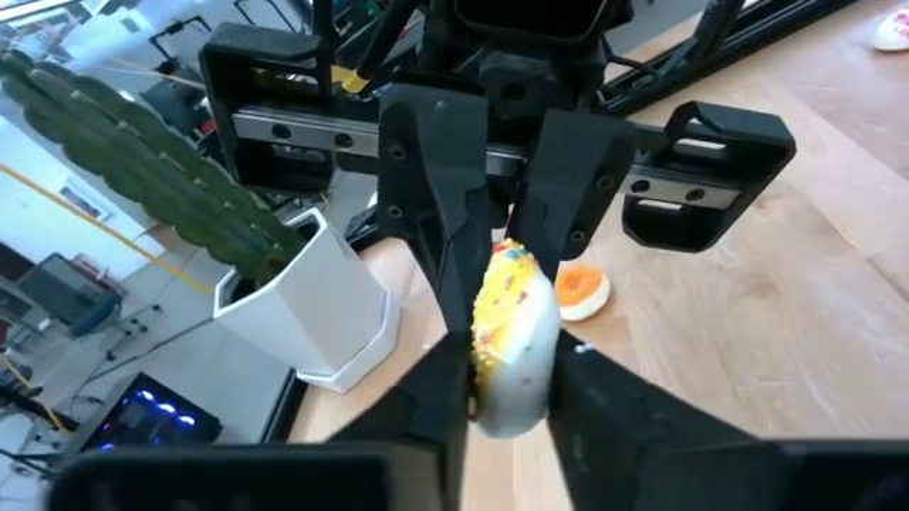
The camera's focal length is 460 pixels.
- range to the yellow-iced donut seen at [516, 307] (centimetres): 9.3
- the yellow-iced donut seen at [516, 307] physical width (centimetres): 1.7
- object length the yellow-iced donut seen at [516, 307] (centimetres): 4.2
